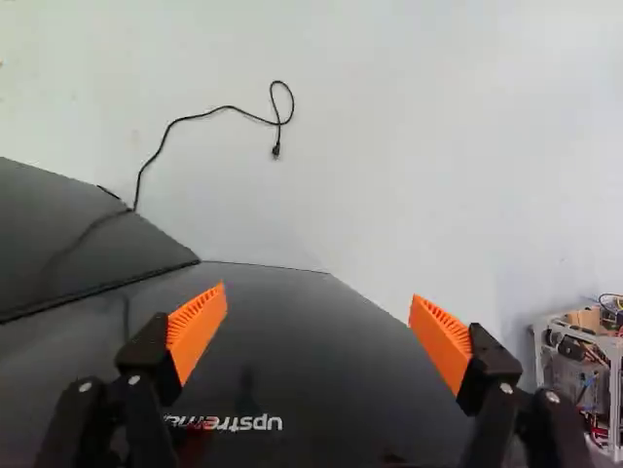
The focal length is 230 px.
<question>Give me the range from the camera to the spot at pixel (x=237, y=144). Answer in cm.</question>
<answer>84.6</answer>
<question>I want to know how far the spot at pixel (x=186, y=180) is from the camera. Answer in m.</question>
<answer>0.821</answer>
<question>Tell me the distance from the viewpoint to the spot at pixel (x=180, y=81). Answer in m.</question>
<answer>0.811</answer>
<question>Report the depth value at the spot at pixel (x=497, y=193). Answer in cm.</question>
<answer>104.9</answer>
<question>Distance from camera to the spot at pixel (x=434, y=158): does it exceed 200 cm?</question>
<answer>no</answer>
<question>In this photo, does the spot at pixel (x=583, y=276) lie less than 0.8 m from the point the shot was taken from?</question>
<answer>no</answer>
